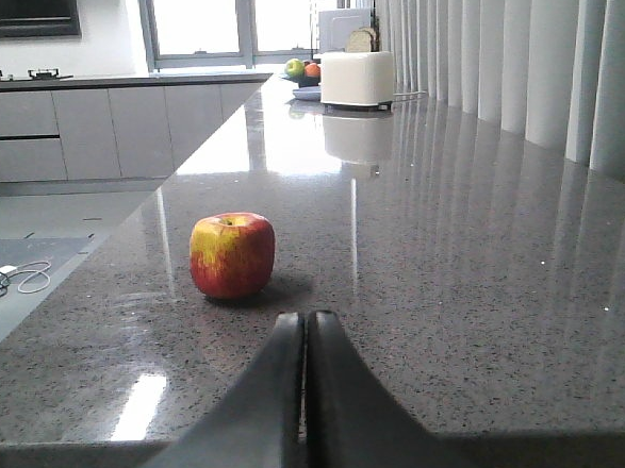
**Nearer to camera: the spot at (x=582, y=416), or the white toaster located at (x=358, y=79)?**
the spot at (x=582, y=416)

